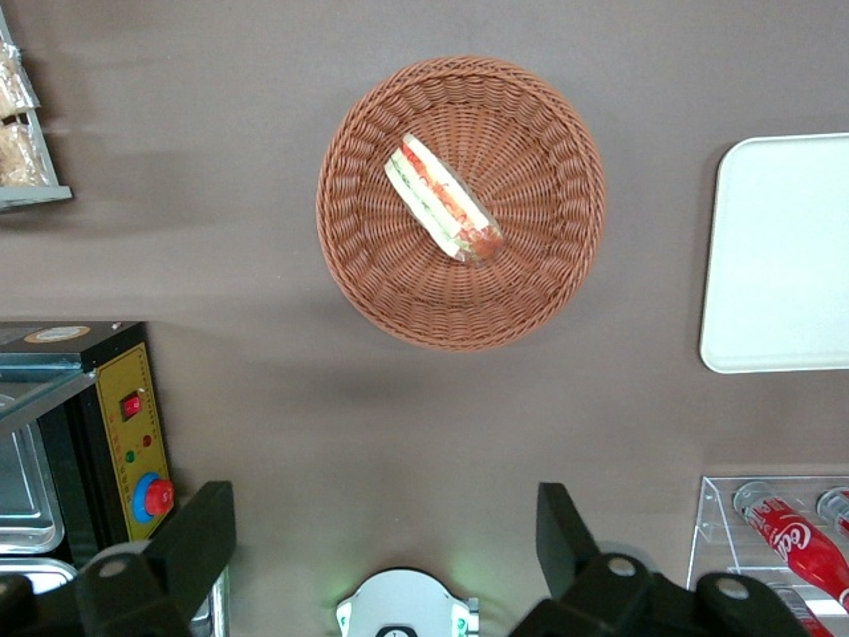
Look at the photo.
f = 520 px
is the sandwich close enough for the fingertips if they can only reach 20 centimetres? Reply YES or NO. NO
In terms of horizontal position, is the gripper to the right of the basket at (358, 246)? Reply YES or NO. YES
